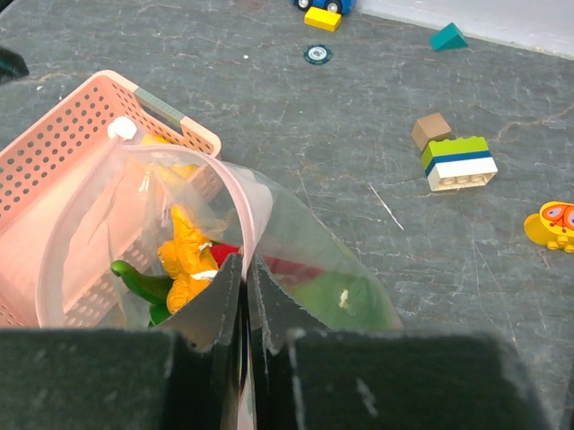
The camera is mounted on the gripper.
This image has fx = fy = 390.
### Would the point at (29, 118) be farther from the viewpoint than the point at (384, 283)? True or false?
true

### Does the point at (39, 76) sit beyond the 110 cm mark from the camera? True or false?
false

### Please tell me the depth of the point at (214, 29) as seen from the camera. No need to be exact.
approximately 61 cm

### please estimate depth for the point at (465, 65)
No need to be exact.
approximately 56 cm

